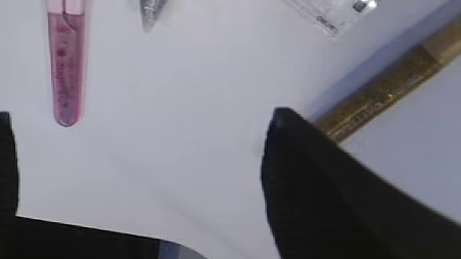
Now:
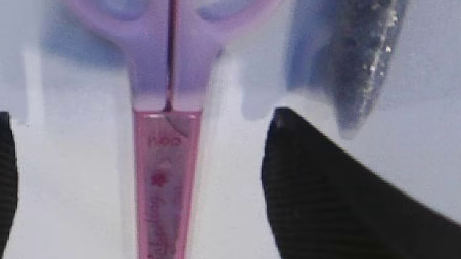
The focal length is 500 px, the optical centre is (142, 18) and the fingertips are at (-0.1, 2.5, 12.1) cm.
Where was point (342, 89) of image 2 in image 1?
[143, 5]
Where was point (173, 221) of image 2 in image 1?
[69, 79]
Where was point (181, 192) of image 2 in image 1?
[73, 62]
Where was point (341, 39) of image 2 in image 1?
out of view
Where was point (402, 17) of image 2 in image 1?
out of view
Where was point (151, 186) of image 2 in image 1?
[57, 56]
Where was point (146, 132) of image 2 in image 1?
[53, 25]
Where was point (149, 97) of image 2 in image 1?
[54, 6]
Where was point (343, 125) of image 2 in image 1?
[144, 24]
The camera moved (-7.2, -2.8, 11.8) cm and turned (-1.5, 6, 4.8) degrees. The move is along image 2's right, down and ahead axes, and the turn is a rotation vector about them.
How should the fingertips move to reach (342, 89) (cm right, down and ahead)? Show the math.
Match in image 1: (143, 5)
Lens distortion: small
Corrected for the turn = (143, 5) rotated by (1.5, -6, -4.8) degrees = (89, -6)
Disparity in x = 89 - 342 = -253 px
Pixels from centre = 89 - 142 = -53 px
Depth = (focal length * move right - pixels from centre * move ahead) / disparity = (500 * (-7.2) - (-53) * 11.8) / (-253) = (-3600 - (-625.4)) / (-253) = -2974.6 / (-253) = 11.8 cm
Right of the camera = (x - centre x) * depth / focal length = (342 - 142) * 11.8 / 500 = 4.7 cm
Down from the camera = (y - centre y) * depth / focal length = (89 - 18) * 11.8 / 500 = 1.7 cm
From the fingertips = (right, down, depth) - fingertips = (4.7, 1.7, 11.8) - (-0.1, 2.5, 12.1) = (4.8, -0.8, -0.3) cm
Would the fingertips close on that exact spot? maybe
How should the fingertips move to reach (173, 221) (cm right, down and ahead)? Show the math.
Match in image 1: (69, 79)
Lens distortion: small
Corrected for the turn = (69, 79) rotated by (1.5, -6, -4.8) degrees = (20, 75)
Disparity in x = 20 - 173 = -153 px
Pixels from centre = 20 - 142 = -122 px
Depth = (focal length * move right - pixels from centre * move ahead) / disparity = (500 * (-7.2) - (-122) * 11.8) / (-153) = (-3600 - (-1439.6)) / (-153) = -2160.4 / (-153) = 14.1 cm
Right of the camera = (x - centre x) * depth / focal length = (173 - 142) * 14.1 / 500 = 0.9 cm
Down from the camera = (y - centre y) * depth / focal length = (221 - 18) * 14.1 / 500 = 5.7 cm
From the fingertips = (right, down, depth) - fingertips = (0.9, 5.7, 14.1) - (-0.1, 2.5, 12.1) = (1.0, 3.2, 2.0) cm
Would the fingertips close on that exact spot? no
